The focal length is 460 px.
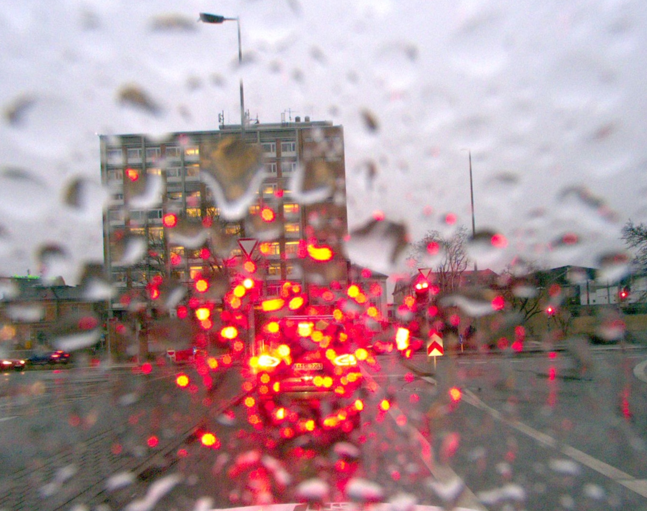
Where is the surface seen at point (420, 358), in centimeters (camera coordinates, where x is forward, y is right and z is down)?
(1496, 323, 335)

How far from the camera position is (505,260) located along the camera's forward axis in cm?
1471

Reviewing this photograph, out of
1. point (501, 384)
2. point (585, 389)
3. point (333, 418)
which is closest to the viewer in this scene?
point (333, 418)

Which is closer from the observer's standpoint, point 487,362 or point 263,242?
point 487,362

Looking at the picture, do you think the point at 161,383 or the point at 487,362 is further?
the point at 161,383

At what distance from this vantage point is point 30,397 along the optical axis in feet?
178

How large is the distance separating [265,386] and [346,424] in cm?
147

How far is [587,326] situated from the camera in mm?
56187

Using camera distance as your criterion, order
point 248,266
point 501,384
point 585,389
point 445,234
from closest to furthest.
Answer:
point 585,389 → point 501,384 → point 248,266 → point 445,234

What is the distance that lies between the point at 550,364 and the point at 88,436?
15230 mm

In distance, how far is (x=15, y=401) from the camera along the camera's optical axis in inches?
2092

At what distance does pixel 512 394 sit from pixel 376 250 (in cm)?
762

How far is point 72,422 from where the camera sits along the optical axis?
8.05 meters

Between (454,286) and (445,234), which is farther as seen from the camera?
(445,234)

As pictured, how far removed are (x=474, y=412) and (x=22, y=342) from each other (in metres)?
58.0

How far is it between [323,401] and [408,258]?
12.0 m

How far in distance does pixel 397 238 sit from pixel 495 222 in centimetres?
462

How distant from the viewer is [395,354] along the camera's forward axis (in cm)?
1519

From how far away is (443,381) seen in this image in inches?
577

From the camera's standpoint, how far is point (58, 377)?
184ft

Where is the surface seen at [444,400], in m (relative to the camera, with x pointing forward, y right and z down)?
(14.55, 3.97, 4.67)

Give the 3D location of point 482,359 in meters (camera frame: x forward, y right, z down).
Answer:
(14.47, 5.12, 3.29)

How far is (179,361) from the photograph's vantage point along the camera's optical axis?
1227 inches
